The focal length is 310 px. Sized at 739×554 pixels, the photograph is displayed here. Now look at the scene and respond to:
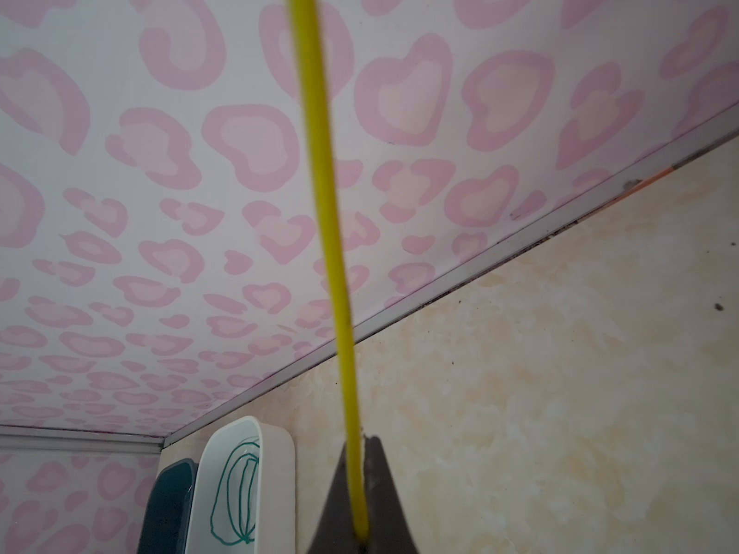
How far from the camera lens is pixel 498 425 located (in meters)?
0.282

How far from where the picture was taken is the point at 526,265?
318 millimetres

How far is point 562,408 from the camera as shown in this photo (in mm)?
257

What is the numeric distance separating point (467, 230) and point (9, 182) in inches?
16.12

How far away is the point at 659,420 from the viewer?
0.720 ft

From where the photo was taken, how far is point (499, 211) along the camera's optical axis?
1.085 feet

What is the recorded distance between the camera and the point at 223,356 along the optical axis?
485 millimetres

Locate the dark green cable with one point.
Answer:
(236, 499)

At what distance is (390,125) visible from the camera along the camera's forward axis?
0.245 m

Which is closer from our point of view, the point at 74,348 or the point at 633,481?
the point at 633,481

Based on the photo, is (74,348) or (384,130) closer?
(384,130)

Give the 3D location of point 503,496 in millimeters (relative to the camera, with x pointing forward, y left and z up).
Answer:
(260, -111, -171)

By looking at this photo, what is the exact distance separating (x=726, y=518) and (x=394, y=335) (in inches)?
10.98

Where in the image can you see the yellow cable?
(331, 240)

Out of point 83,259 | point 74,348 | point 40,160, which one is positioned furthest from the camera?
point 74,348

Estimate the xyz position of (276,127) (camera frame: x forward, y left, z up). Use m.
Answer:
(0.234, 0.071, 0.106)

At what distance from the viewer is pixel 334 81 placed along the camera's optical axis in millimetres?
215

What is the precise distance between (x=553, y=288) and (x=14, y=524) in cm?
96.6

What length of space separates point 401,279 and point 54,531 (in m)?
0.828
